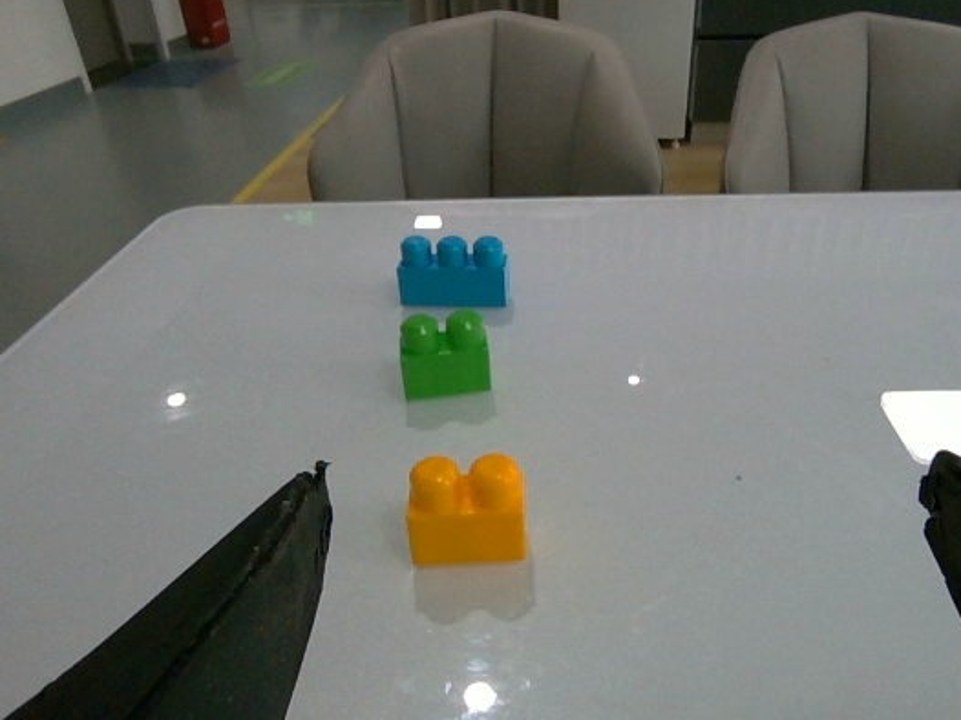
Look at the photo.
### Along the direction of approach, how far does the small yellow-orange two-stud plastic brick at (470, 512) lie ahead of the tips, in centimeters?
Approximately 19.9 cm

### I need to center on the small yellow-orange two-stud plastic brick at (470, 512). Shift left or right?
Left

